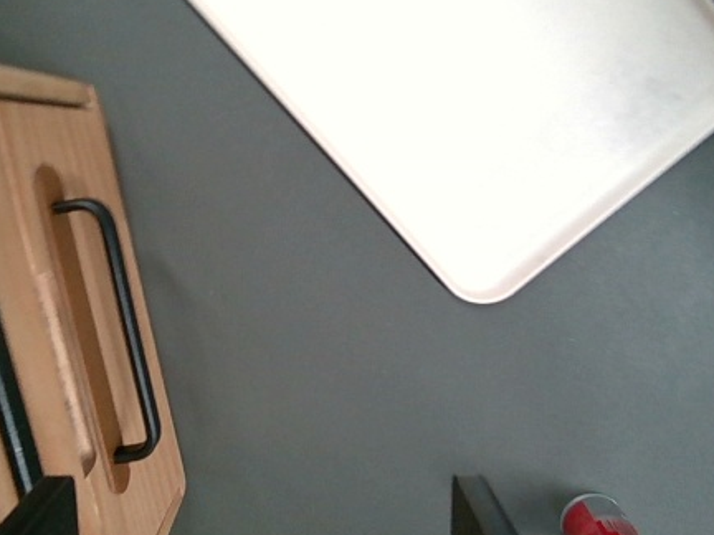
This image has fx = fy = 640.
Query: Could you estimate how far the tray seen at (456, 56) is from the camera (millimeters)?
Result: 480 millimeters
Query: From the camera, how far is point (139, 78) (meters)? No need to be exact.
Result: 0.47 meters
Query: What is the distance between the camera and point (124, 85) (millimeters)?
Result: 474 millimeters
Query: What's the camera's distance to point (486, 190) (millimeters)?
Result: 502 millimeters
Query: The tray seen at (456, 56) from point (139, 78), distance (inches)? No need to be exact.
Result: 9 inches
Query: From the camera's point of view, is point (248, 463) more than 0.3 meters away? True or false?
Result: true
